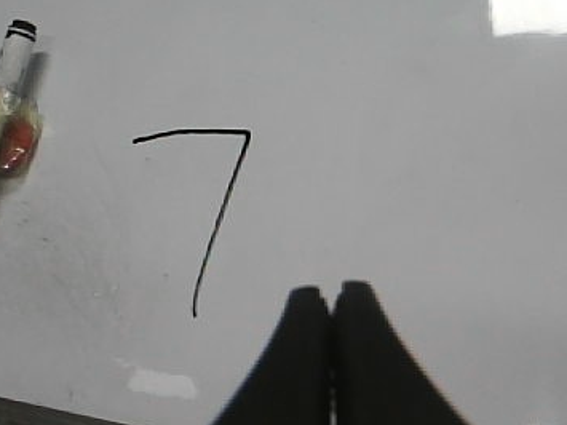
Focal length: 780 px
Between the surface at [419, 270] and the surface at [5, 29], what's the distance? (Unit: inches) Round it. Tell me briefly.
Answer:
roughly 12 in
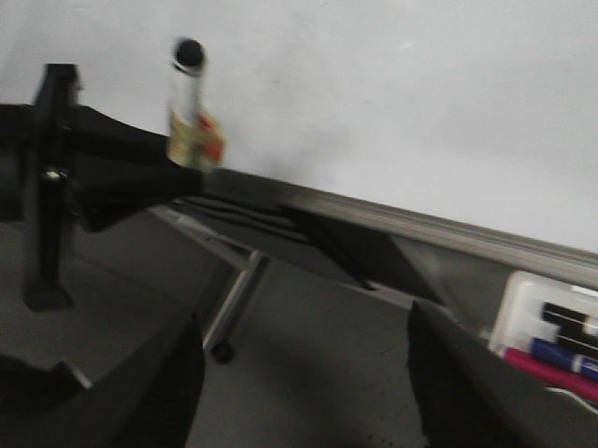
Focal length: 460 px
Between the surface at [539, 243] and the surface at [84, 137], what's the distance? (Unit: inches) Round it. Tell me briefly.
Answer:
roughly 10 in
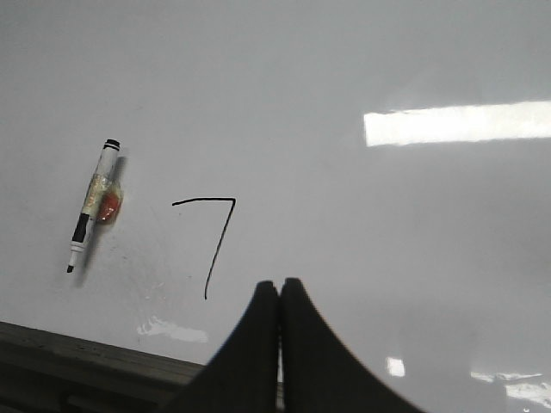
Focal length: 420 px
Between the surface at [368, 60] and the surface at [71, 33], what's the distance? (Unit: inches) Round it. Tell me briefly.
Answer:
roughly 16 in
